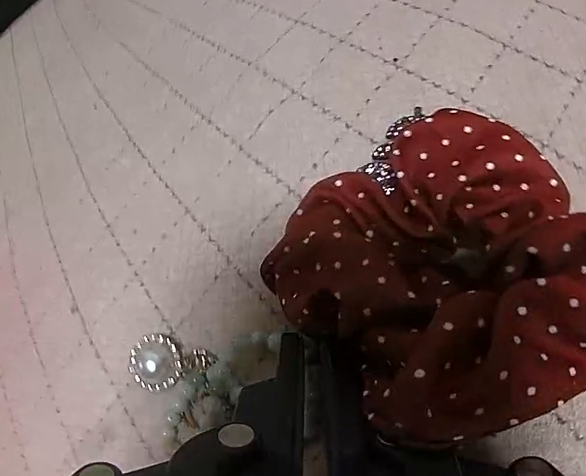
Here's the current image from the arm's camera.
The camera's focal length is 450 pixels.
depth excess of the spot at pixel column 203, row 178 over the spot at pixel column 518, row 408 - 11 cm
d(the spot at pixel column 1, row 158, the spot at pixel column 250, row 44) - 23 cm
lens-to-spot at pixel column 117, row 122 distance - 23 cm
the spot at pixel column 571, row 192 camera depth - 11 cm
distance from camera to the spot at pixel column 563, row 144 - 12 cm
